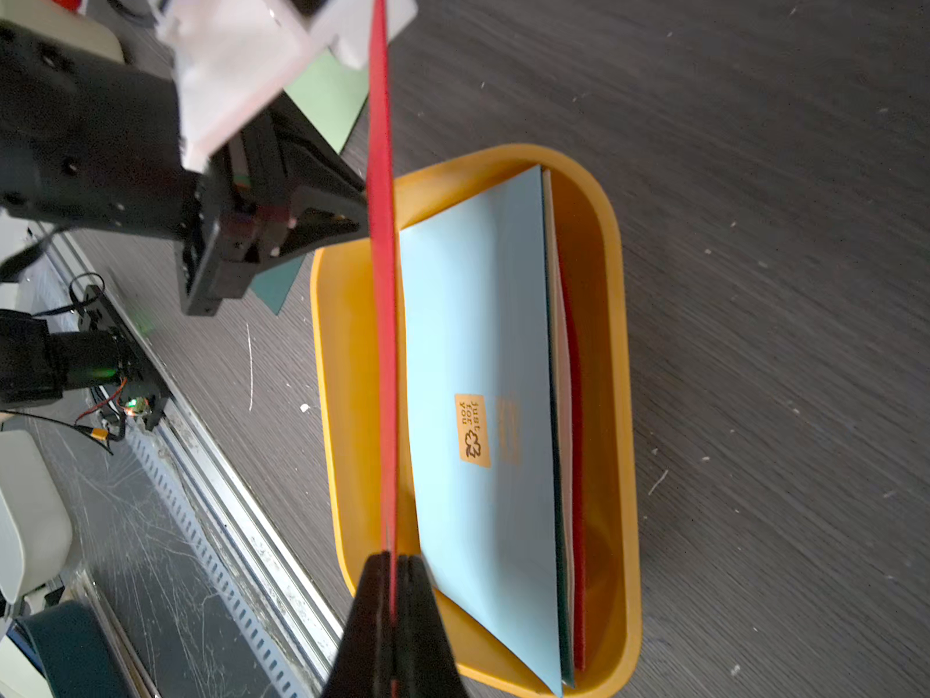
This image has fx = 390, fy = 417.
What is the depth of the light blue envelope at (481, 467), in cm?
19.1
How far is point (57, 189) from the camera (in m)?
0.130
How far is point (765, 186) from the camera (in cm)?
17.7
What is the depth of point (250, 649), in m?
0.421
